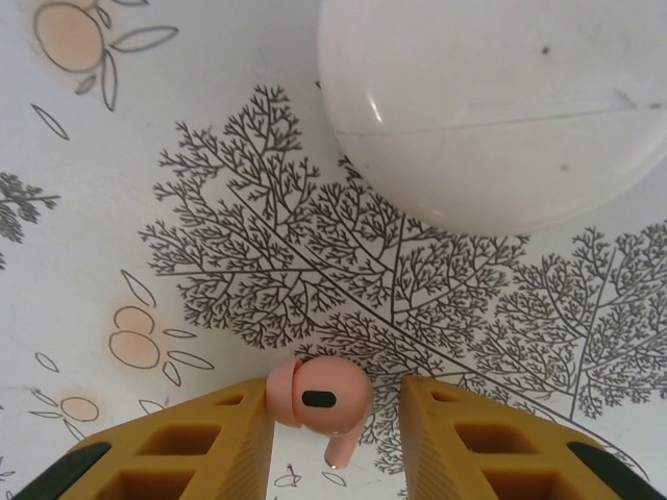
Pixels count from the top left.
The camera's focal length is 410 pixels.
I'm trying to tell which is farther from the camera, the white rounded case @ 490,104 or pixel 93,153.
Pixel 93,153.
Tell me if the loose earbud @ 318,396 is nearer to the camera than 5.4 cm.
No.
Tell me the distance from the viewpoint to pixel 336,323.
8.5 cm.
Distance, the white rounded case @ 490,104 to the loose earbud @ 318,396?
6.1 cm.
